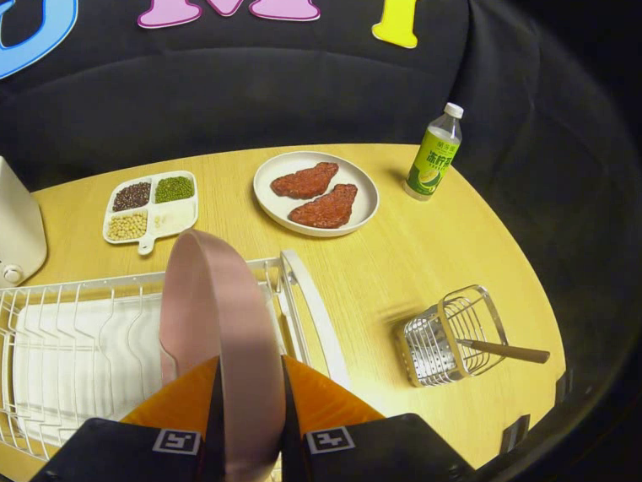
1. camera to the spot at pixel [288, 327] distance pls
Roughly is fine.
29 cm.
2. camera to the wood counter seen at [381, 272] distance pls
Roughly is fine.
38 cm.
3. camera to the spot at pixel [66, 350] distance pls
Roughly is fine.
19 cm.
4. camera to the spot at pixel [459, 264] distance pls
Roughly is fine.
42 cm.
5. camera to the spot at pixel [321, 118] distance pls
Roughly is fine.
60 cm.
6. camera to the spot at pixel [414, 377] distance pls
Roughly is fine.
27 cm.
